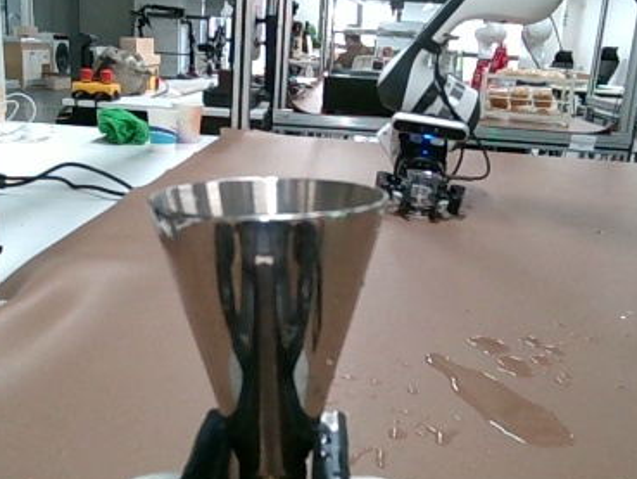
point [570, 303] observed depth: 67 centimeters
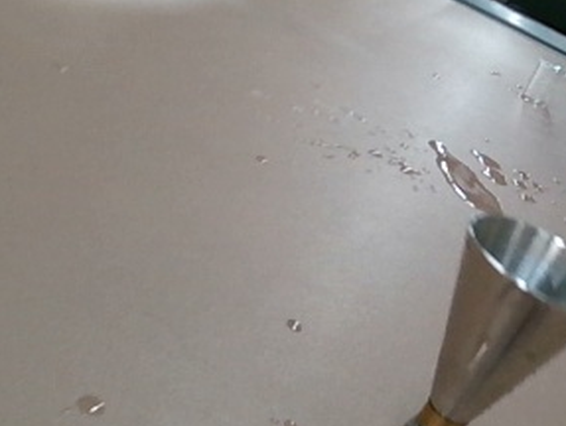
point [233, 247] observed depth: 40 centimeters
